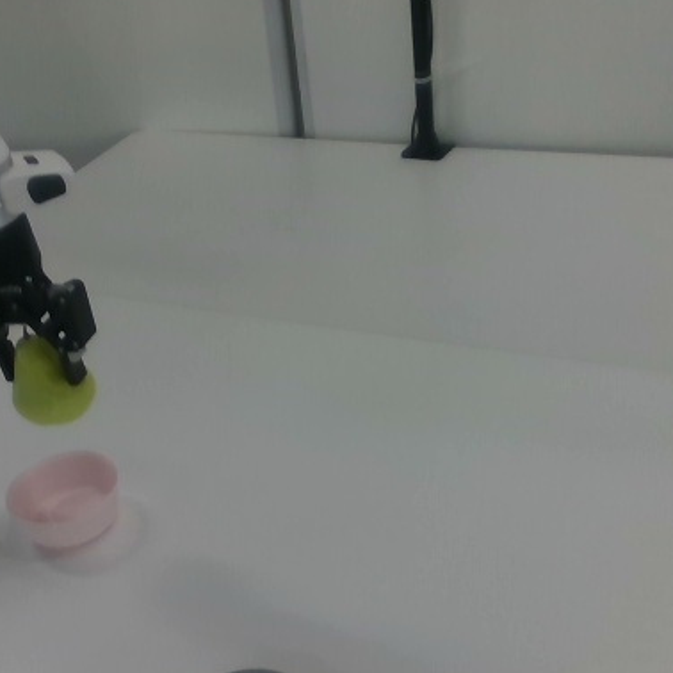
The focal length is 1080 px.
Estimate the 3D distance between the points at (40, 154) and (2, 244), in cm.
8.9
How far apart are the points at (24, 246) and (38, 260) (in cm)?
2.4
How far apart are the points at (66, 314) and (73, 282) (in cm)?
2.9
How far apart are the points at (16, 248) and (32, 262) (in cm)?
2.3
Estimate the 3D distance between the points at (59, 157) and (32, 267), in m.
0.099
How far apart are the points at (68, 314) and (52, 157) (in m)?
0.136
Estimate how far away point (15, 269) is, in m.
0.934
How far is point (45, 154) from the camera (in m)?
0.941
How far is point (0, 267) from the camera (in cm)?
92.7
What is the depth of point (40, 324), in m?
0.970
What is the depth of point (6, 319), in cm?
98.9
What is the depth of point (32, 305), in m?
0.966
